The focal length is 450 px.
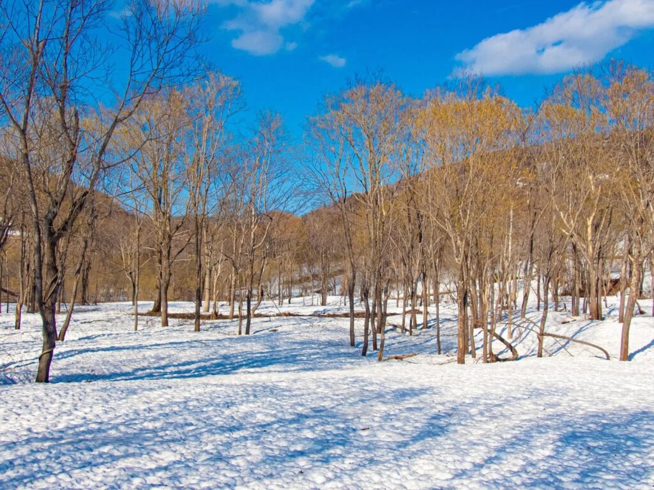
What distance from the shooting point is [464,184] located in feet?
44.1

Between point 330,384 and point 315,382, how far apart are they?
1.19 ft

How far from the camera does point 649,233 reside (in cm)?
1570

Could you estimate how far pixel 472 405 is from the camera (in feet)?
22.6

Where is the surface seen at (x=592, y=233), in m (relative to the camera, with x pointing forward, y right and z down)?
(22.05, 12.91, -0.57)

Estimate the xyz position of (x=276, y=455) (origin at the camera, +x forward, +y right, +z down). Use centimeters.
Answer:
(459, -51, 213)

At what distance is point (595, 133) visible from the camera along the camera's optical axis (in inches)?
707

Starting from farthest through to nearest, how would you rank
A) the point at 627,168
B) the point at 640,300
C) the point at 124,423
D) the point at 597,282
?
the point at 640,300 > the point at 597,282 > the point at 627,168 > the point at 124,423

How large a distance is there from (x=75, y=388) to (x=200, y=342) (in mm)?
8998

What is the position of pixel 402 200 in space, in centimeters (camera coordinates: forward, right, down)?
(1892, 313, -185)

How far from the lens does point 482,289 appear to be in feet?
53.2

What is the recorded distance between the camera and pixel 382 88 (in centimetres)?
1474

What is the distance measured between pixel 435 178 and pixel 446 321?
572 inches

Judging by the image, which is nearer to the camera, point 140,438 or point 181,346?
point 140,438

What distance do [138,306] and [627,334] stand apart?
94.0 feet

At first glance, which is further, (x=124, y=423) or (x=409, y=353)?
(x=409, y=353)

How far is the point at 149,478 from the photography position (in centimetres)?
391

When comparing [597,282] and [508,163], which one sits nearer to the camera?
[508,163]

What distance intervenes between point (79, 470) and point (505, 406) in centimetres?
560

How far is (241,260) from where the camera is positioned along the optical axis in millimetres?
22016

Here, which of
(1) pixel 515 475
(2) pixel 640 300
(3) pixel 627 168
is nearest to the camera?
(1) pixel 515 475

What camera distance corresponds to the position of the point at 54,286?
9.12m

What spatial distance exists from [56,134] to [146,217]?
56.2ft
